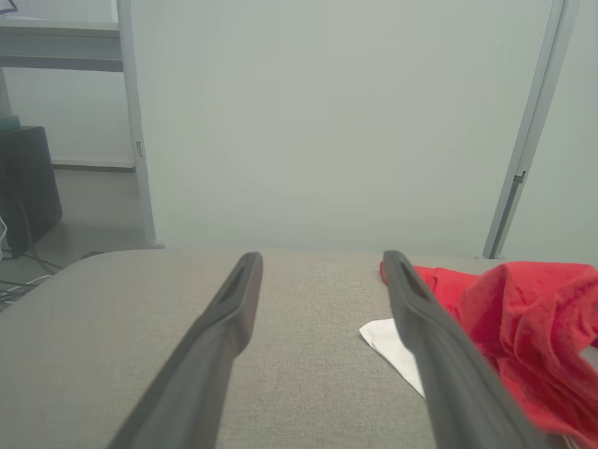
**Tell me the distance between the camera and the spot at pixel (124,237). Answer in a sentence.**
The distance between the lens and the spot at pixel (124,237) is 157.3 cm.

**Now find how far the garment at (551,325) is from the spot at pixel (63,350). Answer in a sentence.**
Measured in 3D, the distance from the spot at pixel (63,350) to the garment at (551,325) is 44.6 cm.

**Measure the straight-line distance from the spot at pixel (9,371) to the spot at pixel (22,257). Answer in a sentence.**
The direct distance between the spot at pixel (9,371) and the spot at pixel (22,257) works out to 132.1 cm.

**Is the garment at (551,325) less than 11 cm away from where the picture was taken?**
no

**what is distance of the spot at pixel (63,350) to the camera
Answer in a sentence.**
The estimated depth of the spot at pixel (63,350) from the camera is 31.3 cm.

